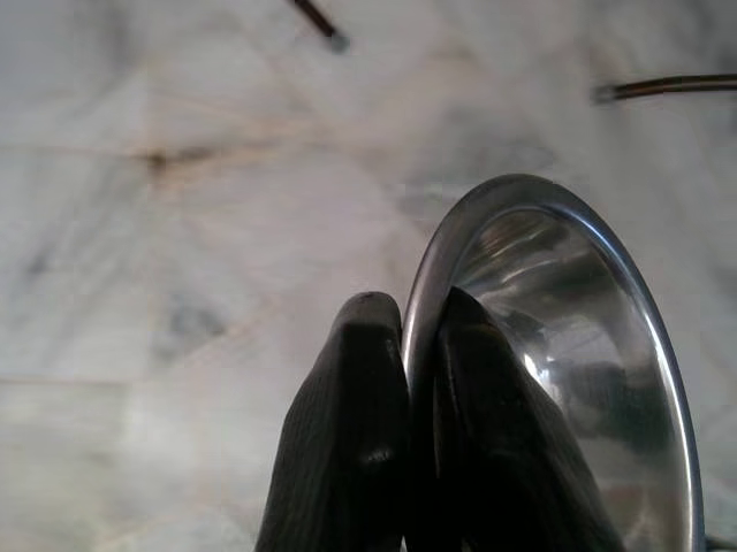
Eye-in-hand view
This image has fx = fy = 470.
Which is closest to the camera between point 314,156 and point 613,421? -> Point 613,421.
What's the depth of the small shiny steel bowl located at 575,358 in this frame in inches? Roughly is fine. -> 6 inches.
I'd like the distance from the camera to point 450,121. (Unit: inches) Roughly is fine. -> 31 inches.
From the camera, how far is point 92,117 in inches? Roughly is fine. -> 30 inches.
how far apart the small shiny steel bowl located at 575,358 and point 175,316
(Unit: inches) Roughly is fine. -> 25 inches.
